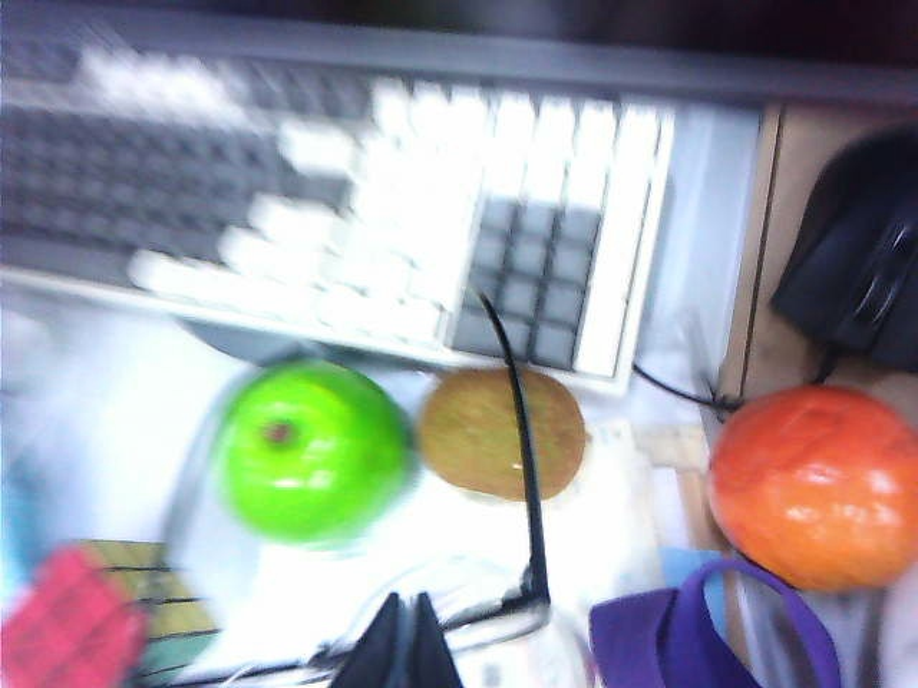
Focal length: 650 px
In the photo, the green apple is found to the left of the gripper.
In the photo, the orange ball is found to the right of the gripper.
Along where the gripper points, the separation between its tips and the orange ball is 10.6 cm.
